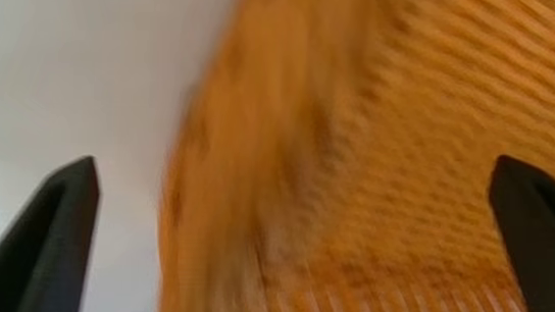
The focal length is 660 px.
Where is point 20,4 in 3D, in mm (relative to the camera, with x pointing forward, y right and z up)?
(170, -66, 39)

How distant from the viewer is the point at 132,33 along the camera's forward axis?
187mm

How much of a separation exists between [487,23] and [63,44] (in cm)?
14.1

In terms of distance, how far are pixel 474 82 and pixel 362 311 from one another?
94 millimetres

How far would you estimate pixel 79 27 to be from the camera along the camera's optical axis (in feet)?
0.590

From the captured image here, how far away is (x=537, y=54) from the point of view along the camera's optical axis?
0.246 meters

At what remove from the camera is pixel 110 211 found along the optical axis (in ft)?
0.716

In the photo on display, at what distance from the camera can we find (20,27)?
173 mm

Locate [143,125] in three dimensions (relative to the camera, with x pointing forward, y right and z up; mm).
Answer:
(205, -42, 9)

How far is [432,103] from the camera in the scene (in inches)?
9.50

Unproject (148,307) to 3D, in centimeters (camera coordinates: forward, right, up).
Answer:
(25.0, -5.0, -5.9)

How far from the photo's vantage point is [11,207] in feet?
0.662

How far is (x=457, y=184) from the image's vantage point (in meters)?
0.253

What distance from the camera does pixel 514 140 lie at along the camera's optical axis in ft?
0.859
